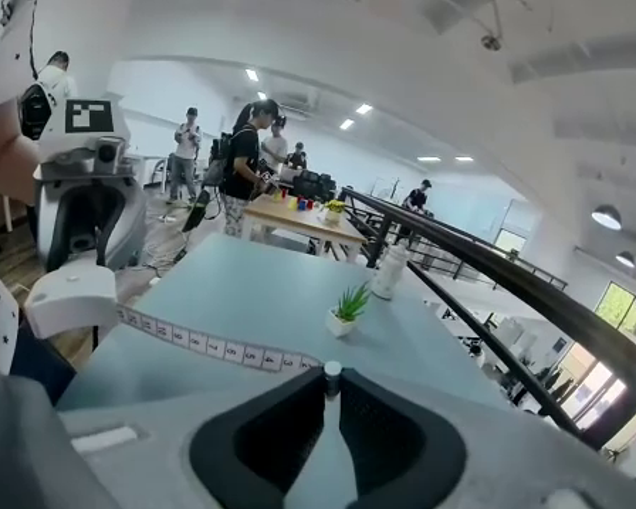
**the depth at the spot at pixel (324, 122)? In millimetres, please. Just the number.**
5217

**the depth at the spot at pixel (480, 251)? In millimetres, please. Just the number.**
609

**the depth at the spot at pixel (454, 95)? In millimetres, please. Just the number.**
2255

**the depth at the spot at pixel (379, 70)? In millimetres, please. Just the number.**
2148

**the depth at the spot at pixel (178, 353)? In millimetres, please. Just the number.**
291

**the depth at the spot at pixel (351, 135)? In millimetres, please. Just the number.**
5267

